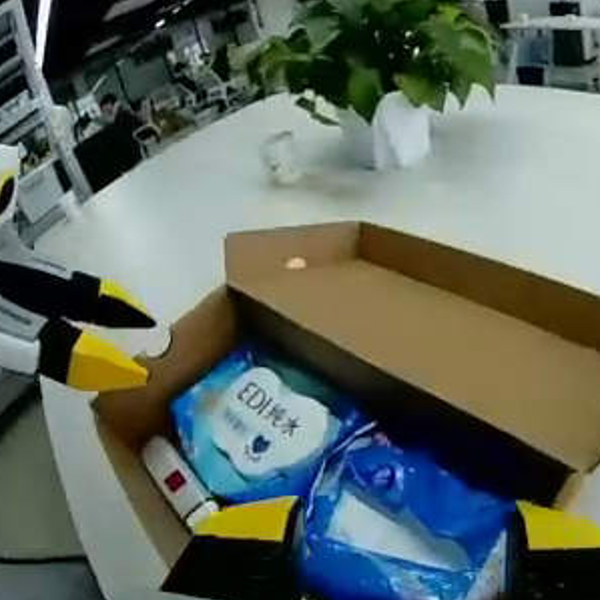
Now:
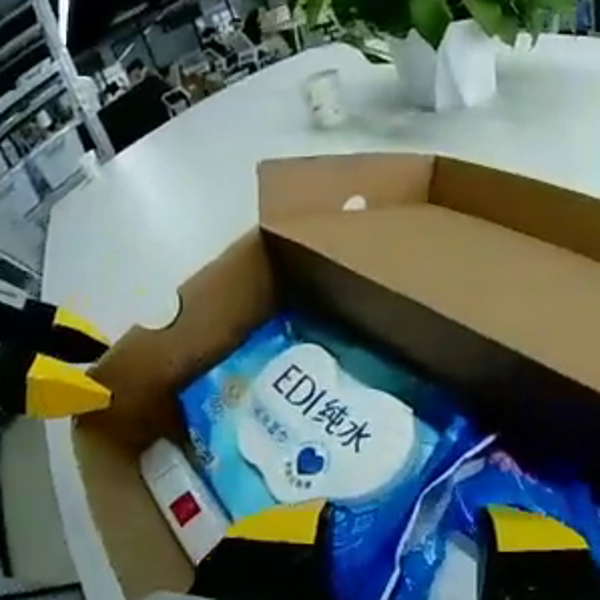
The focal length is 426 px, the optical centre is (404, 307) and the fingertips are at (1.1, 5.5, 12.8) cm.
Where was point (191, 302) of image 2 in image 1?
[178, 338]
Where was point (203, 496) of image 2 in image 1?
[188, 473]
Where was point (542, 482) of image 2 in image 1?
[405, 452]
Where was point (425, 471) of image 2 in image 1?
[331, 446]
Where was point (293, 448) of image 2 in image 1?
[250, 436]
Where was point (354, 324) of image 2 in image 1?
[292, 354]
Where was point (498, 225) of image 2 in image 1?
[407, 278]
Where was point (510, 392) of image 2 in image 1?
[390, 398]
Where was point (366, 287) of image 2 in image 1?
[300, 332]
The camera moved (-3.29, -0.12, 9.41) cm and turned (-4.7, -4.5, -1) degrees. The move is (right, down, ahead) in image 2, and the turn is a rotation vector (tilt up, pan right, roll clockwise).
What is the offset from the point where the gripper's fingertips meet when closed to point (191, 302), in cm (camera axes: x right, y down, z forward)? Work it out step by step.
Same point in image 1: (178, 338)
Lens distortion: too large to triangulate
Depth ~ 21.3 cm
Right of the camera ~ -11.7 cm
Down from the camera ~ -0.3 cm
From the fingertips = (right, down, depth) - fingertips = (-11.7, -0.3, 21.3) - (1.1, 5.5, 12.8) = (-12.8, -5.8, 8.5) cm
Between the fingers? no
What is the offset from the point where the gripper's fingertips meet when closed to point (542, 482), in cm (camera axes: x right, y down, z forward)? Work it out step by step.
Same point in image 1: (405, 452)
Lens distortion: too large to triangulate
Depth ~ 13.9 cm
Right of the camera ~ 5.0 cm
Down from the camera ~ 6.3 cm
From the fingertips = (right, down, depth) - fingertips = (5.0, 6.3, 13.9) - (1.1, 5.5, 12.8) = (3.9, 0.8, 1.1) cm
Between the fingers? maybe
